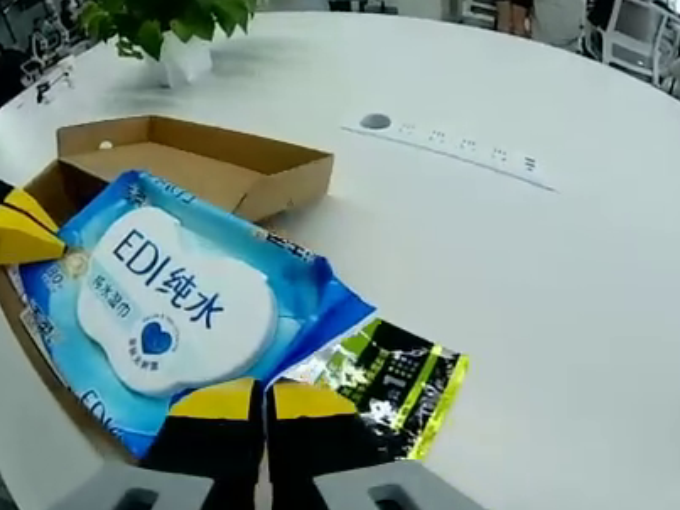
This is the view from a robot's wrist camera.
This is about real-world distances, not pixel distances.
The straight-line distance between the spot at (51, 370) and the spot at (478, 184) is forty-three centimetres.
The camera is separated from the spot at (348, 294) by thirteen centimetres.
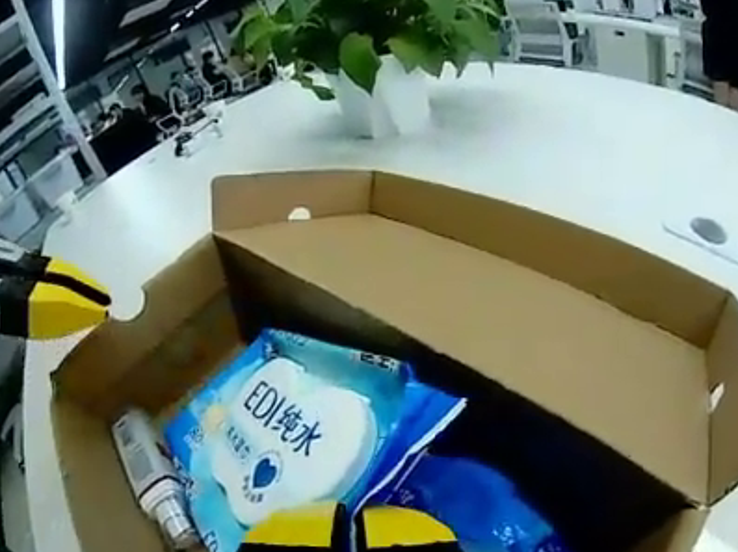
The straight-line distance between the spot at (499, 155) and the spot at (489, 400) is thirty-nine centimetres.
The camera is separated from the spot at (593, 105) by fifty-four centimetres.
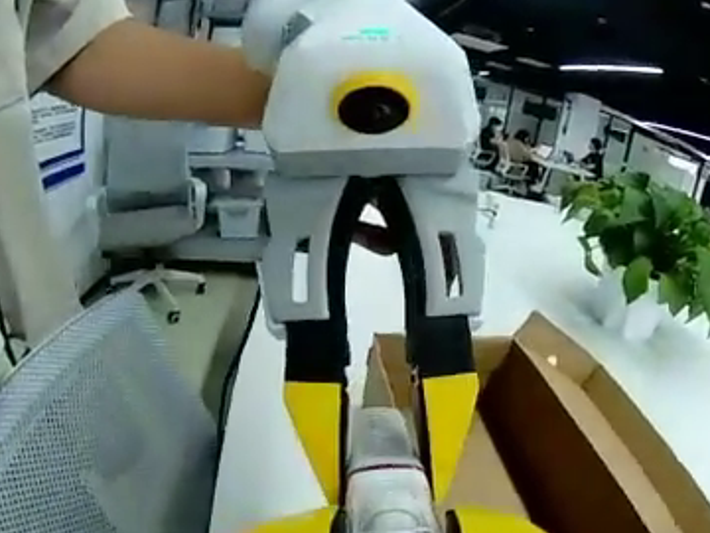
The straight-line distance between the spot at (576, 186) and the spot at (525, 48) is five hundred ninety-four centimetres.
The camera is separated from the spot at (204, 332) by one hundred ninety-one centimetres.
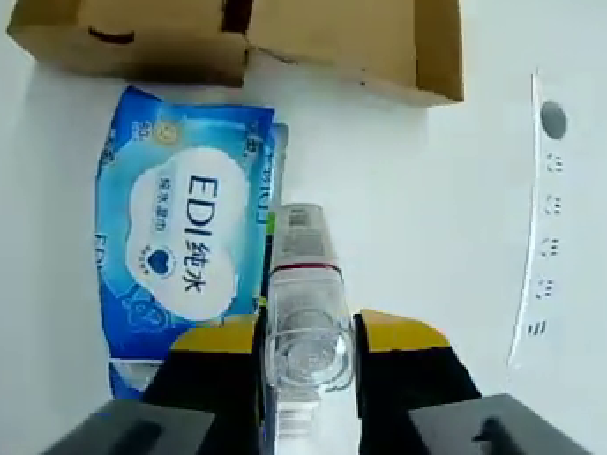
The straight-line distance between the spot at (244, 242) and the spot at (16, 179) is twenty centimetres.
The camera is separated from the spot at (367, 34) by twenty-three centimetres.
